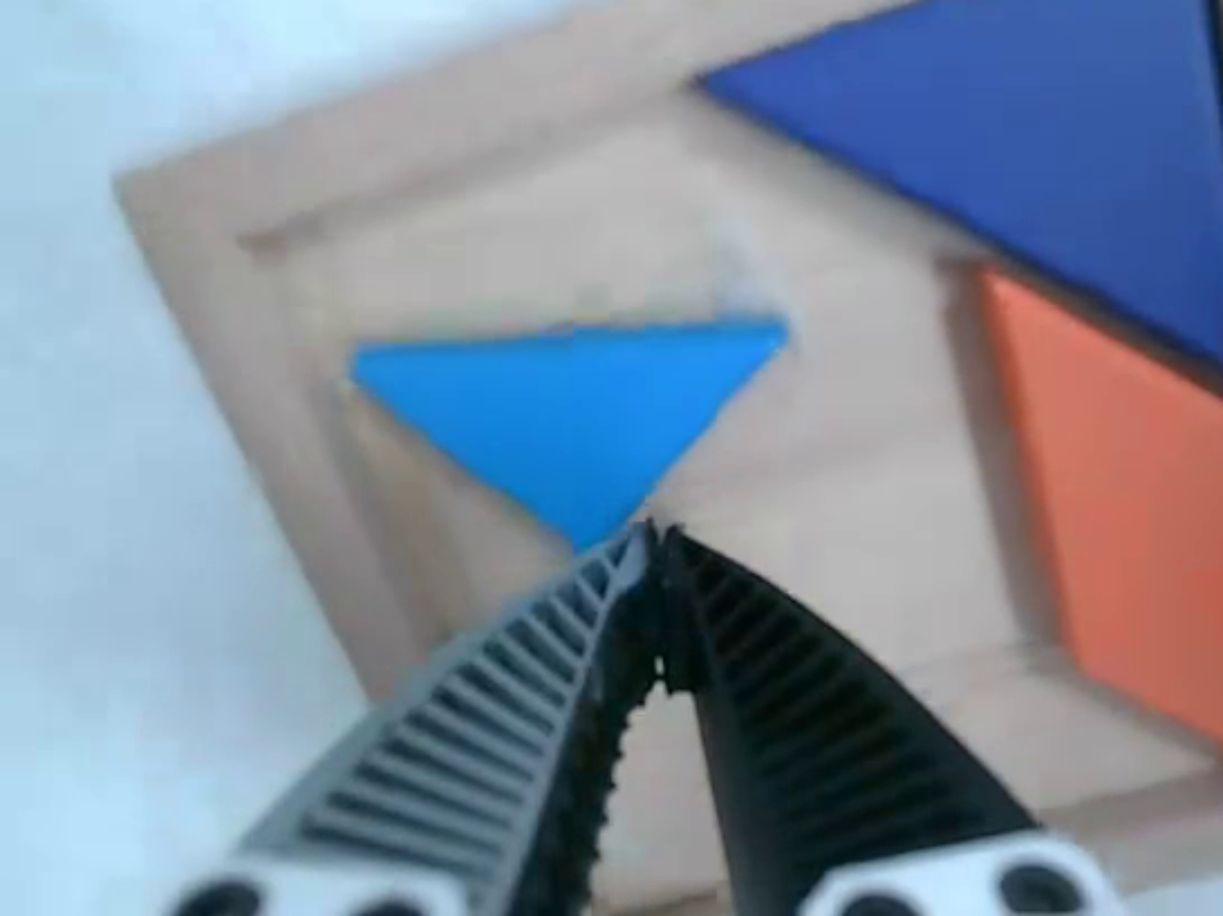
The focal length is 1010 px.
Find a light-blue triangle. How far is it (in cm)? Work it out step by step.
Pixel: (574, 413)
Opposite edges: (567, 331), (585, 547)
Size in pixels = sqrt((585 - 567)**2 + (547 - 331)**2) = 217 px
Physical size ~ 2.4 cm
Depth = focal length * physical size / size in pixels = 1010 * 2.4 / 217 = 11.2 cm
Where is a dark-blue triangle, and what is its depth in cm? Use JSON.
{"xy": [1031, 133], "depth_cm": 9.9}
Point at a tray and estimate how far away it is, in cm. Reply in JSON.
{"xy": [202, 290], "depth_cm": 10.6}
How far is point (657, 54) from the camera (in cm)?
9.7
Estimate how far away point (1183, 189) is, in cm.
10.0
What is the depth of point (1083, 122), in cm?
9.8
